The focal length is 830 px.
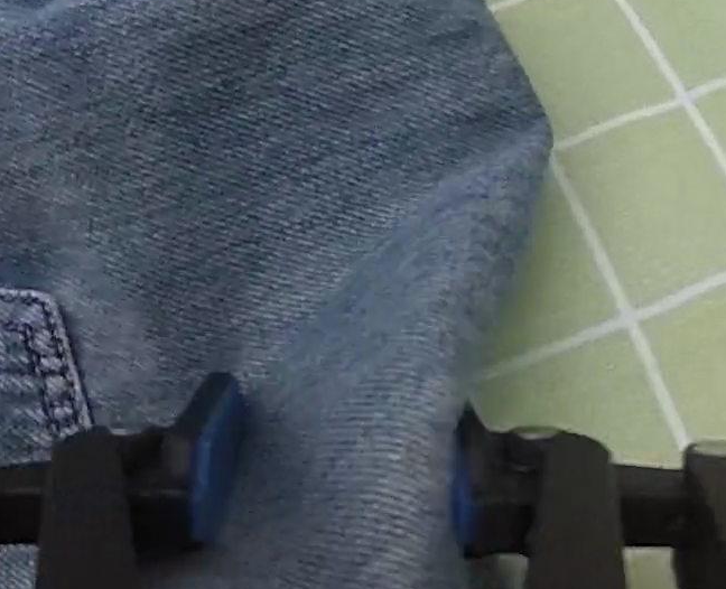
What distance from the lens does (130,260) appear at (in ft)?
0.518

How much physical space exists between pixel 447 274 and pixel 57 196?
0.079m

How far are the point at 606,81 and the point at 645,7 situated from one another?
0.028m

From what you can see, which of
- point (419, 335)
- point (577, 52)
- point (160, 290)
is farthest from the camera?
point (577, 52)

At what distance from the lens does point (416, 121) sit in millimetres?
168

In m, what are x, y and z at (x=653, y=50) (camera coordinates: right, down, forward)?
(0.074, -0.060, 0.197)

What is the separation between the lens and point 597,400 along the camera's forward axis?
0.167 meters

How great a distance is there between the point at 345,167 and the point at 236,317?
3.9cm

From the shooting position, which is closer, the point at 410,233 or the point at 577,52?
the point at 410,233

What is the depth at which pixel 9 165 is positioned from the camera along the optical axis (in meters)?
0.155

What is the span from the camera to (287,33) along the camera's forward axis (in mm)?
168

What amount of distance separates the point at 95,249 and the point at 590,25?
0.135 metres

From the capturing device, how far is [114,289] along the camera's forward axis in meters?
0.155

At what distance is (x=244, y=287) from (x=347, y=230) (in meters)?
0.022

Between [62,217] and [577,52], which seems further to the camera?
[577,52]

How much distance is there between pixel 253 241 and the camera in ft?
0.529

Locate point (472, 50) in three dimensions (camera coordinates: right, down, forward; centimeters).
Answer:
(2.3, -5.1, 17.1)

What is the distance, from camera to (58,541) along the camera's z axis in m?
0.072

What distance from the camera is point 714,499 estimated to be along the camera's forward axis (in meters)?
0.080

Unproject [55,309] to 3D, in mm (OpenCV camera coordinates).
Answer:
(-58, 4, 151)

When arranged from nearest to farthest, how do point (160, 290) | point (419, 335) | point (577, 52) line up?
point (419, 335) → point (160, 290) → point (577, 52)

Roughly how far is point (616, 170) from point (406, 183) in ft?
0.180
